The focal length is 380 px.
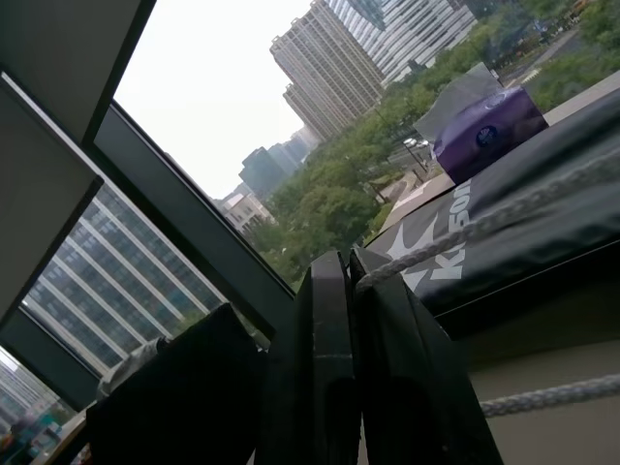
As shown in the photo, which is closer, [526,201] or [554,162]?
[526,201]

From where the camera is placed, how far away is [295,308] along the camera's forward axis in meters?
0.073

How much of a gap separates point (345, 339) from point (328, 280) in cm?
1.6

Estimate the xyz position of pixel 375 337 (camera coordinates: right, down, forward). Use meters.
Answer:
(0.011, 0.018, 0.066)

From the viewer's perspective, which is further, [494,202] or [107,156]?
[107,156]

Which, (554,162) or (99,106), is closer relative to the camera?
(554,162)

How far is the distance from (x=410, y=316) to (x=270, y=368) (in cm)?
2.6

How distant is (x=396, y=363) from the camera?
6.0cm

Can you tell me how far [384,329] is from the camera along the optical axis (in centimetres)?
6.5

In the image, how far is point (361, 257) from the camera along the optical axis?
0.089m

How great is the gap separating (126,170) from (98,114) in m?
0.257

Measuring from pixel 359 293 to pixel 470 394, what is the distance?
0.086 feet

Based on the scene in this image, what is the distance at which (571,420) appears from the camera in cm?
16.6

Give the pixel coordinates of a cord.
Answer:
(484, 218)

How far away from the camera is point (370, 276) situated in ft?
0.250

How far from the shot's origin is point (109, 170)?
48.54 inches

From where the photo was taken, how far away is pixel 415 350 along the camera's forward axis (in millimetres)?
63

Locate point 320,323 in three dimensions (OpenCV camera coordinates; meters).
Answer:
(0.001, 0.015, 0.067)
